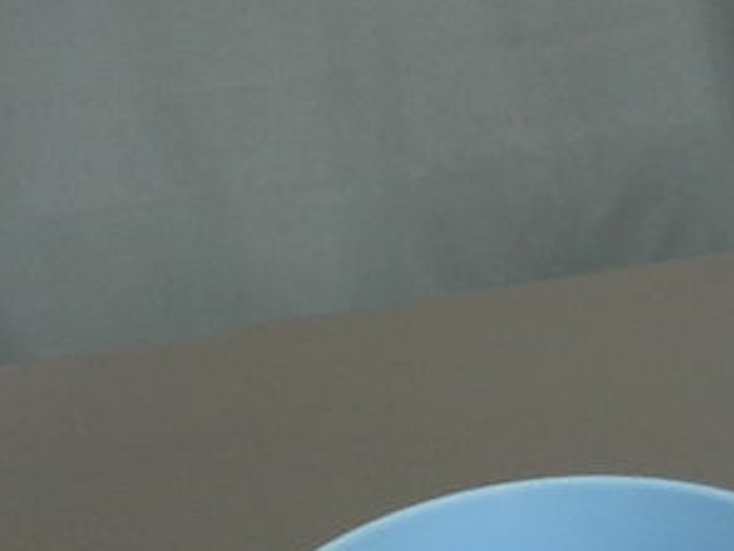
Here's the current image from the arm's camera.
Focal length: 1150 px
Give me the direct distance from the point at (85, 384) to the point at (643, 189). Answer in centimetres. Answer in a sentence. distance from the point at (85, 384) to the point at (643, 189) is roughly 74.0 centimetres
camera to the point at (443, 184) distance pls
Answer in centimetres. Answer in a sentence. The range from the camera to the point at (443, 184) is 112.1 centimetres.
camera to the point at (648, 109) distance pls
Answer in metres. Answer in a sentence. Measured from the camera, the point at (648, 109) is 1.107 metres away.
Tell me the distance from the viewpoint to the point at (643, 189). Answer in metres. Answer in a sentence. The distance from the camera to the point at (643, 189) is 1.121 metres.
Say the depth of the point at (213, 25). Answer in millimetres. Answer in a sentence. The point at (213, 25) appears at a camera distance of 1085 millimetres.
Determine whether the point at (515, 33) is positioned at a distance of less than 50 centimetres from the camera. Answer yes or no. No.
